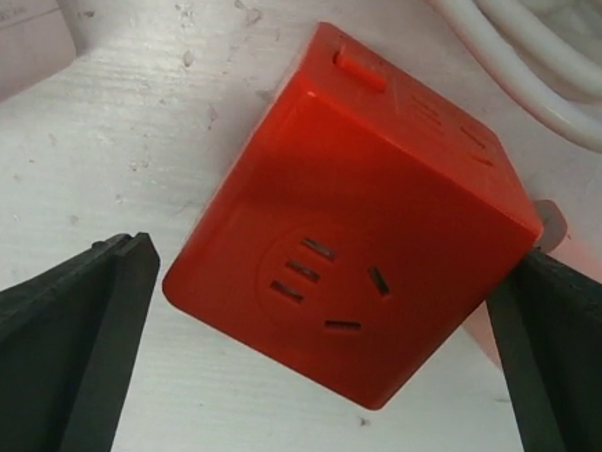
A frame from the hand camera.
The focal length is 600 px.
Q: Camera view: the red plug near (368, 228) left or right of the gripper?
A: Right.
